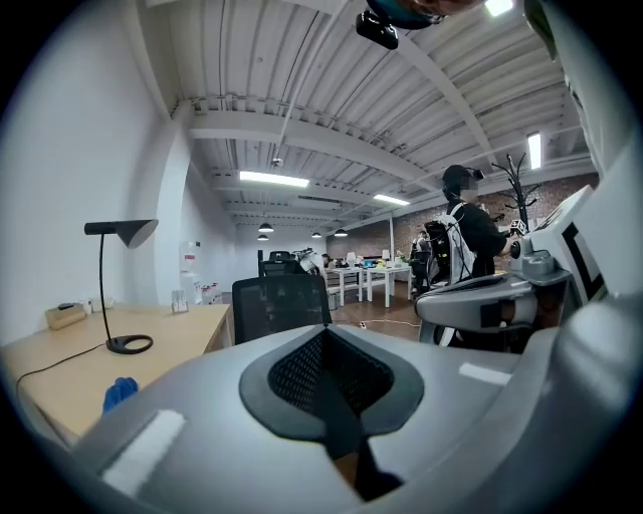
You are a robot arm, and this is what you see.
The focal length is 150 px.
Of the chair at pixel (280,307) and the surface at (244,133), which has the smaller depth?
the chair at pixel (280,307)
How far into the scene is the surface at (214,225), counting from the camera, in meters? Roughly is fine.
3.44 meters
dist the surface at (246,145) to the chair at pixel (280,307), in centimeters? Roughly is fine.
280 centimeters
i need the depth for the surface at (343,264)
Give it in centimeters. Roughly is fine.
351 centimeters
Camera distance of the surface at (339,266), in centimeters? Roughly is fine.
351 centimeters
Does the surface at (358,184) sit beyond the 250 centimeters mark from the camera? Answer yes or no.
yes
